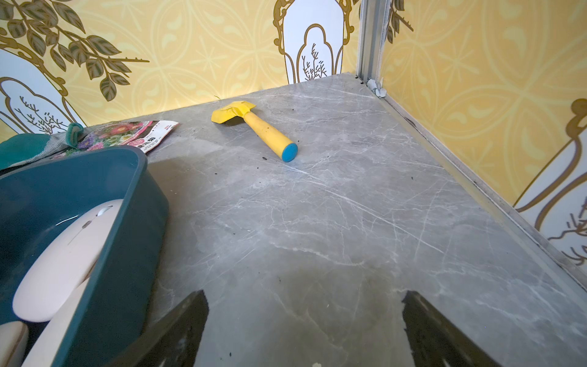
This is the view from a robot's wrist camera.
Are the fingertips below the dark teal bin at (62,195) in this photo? yes
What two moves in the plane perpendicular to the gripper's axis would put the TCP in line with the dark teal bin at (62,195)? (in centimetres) left by 25 / down by 2
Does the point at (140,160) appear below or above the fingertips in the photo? above
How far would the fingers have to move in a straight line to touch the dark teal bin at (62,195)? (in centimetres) 28
